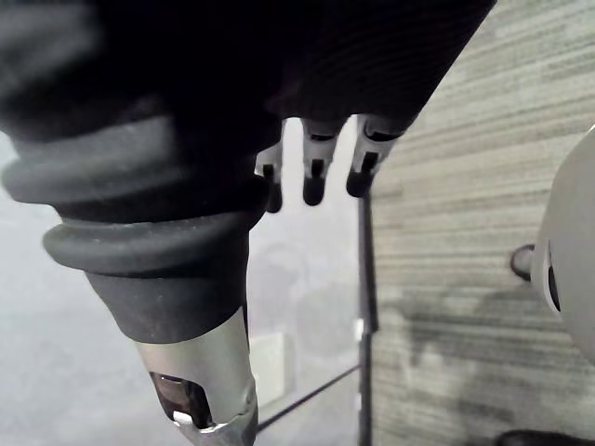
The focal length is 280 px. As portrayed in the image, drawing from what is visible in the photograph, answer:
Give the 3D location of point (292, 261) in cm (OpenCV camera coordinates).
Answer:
(0.4, 4.0, 41.6)

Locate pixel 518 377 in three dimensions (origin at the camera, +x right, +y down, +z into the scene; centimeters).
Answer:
(38.5, 24.1, 47.0)

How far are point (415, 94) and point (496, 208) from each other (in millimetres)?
539

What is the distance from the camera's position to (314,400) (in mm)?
454

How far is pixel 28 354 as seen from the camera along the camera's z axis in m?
0.183

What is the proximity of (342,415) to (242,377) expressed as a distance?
21.31 inches

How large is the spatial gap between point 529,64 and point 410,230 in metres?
0.350

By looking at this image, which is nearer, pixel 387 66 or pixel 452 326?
pixel 387 66

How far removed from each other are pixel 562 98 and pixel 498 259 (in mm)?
282

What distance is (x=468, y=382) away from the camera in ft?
1.679

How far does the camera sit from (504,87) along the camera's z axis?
1.653 ft

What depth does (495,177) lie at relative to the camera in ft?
1.663

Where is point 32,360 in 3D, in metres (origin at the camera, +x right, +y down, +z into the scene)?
(-0.170, 0.083, 0.184)

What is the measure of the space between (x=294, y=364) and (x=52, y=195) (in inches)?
16.49

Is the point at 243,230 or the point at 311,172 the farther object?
the point at 311,172

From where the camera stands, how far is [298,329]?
1.395 feet

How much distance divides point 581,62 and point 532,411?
574mm

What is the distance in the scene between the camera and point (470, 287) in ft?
1.705

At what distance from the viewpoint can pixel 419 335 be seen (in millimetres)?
567

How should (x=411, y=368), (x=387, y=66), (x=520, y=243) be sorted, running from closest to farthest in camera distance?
1. (x=387, y=66)
2. (x=520, y=243)
3. (x=411, y=368)

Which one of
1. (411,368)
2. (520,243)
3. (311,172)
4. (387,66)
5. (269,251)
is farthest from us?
(411,368)

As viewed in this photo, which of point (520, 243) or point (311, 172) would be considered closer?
point (311, 172)

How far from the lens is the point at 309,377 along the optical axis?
0.443 m
